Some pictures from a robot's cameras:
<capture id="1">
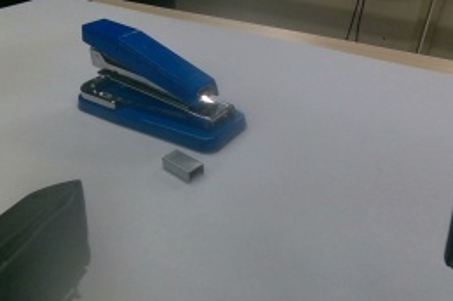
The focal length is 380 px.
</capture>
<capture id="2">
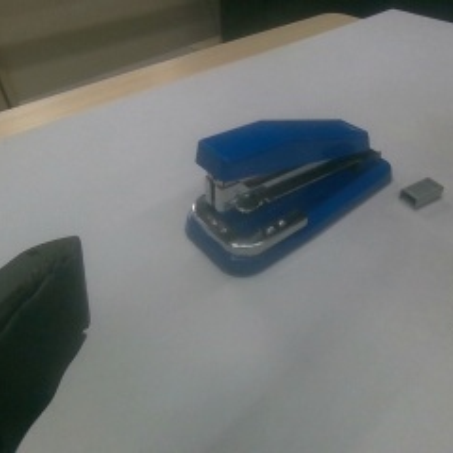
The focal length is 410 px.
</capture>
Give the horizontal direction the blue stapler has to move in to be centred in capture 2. left
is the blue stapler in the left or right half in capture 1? left
